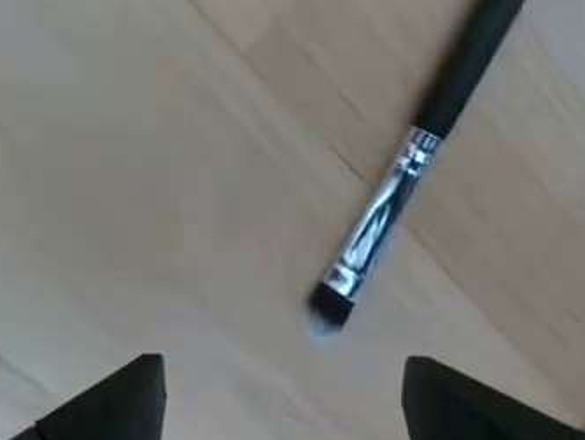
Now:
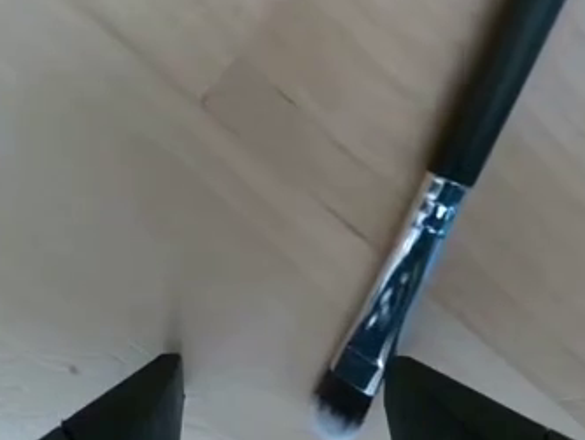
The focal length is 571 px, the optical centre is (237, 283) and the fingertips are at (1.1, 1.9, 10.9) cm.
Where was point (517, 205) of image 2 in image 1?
[477, 164]
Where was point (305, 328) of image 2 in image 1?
[302, 246]
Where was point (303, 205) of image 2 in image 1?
[313, 144]
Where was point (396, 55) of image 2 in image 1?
[395, 33]
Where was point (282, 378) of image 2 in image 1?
[279, 288]
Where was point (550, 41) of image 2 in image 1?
[511, 33]
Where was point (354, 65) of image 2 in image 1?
[363, 38]
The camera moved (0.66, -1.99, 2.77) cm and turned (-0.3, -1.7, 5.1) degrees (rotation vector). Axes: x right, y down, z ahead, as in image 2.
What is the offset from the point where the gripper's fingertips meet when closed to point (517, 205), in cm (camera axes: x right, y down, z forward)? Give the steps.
In image 1: (477, 164)
Lens distortion: small
With the camera's turn undone = (477, 164) rotated by (0.3, 1.7, -5.1) degrees = (486, 137)
Disparity in y = 137 - 205 = -68 px
Pixels from centre = 137 - 283 = -146 px
Depth = (focal length × move down - pixels from centre × move ahead) / disparity = (571 × (-1.99) - (-146) × 2.77) / (-68) = (-1136.29 - (-404.42)) / (-68) = -731.87 / (-68) = 10.8 cm
Right of the camera = (x - centre x) × depth / focal length = (517 - 237) × 10.8 / 571 = 5.3 cm
Down from the camera = (y - centre y) × depth / focal length = (205 - 283) × 10.8 / 571 = -1.5 cm
Offset = (right, down, depth) - fingertips = (5.3, -1.5, 10.8) - (1.1, 1.9, 10.9) = (4.2, -3.4, -0.1) cm
Between the fingers? no
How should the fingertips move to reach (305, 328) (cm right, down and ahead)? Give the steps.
In image 1: (302, 246)
Lens distortion: small
With the camera's turn undone = (302, 246) rotated by (0.3, 1.7, -5.1) degrees = (316, 236)
Disparity in y = 236 - 328 = -92 px
Pixels from centre = 236 - 283 = -47 px
Depth = (focal length × move down - pixels from centre × move ahead) / disparity = (571 × (-1.99) - (-47) × 2.77) / (-92) = (-1136.29 - (-130.19)) / (-92) = -1006.1 / (-92) = 10.9 cm
Right of the camera = (x - centre x) × depth / focal length = (305 - 237) × 10.9 / 571 = 1.3 cm
Down from the camera = (y - centre y) × depth / focal length = (328 - 283) × 10.9 / 571 = 0.9 cm
Offset = (right, down, depth) - fingertips = (1.3, 0.9, 10.9) - (1.1, 1.9, 10.9) = (0.2, -1.0, 0.0) cm
Between the fingers? yes
